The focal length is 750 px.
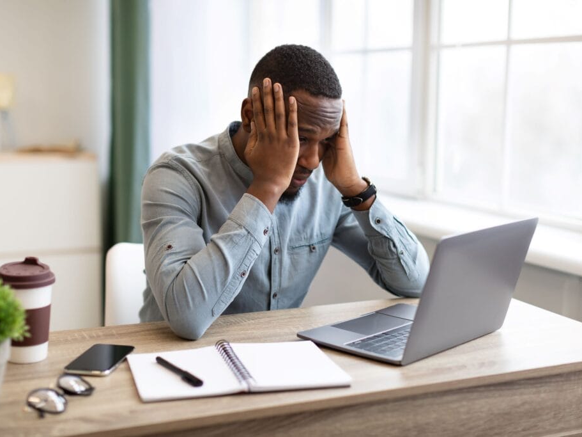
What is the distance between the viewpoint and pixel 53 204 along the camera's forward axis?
3.37m

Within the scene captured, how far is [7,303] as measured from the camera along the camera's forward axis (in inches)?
41.5

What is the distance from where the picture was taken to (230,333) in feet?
4.88

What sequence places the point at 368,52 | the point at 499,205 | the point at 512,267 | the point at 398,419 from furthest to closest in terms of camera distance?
1. the point at 368,52
2. the point at 499,205
3. the point at 512,267
4. the point at 398,419

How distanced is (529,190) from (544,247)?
467 mm

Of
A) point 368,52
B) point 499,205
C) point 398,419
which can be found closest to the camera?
point 398,419

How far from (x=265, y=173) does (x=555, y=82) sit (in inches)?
47.5

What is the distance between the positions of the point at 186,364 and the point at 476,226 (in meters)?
1.39

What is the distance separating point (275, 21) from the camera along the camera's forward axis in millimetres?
3376

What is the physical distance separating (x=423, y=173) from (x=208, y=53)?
1187mm

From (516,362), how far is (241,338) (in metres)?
0.51

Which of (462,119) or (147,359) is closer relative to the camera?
(147,359)

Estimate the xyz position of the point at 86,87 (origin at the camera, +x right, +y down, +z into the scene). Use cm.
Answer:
(-102, -65, 374)

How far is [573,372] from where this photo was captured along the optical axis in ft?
4.48

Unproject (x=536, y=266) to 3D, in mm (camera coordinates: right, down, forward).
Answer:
(689, 135, 2122)

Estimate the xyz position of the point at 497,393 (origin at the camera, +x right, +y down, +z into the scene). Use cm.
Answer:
(36, 30, 130)

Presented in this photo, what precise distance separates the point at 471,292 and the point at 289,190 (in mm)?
545

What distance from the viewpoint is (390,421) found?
1.22m

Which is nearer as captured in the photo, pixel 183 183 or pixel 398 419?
pixel 398 419

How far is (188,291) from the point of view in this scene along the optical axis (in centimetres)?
146

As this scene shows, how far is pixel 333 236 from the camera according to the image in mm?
2025

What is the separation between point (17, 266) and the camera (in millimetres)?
1310

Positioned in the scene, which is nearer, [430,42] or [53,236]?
[430,42]
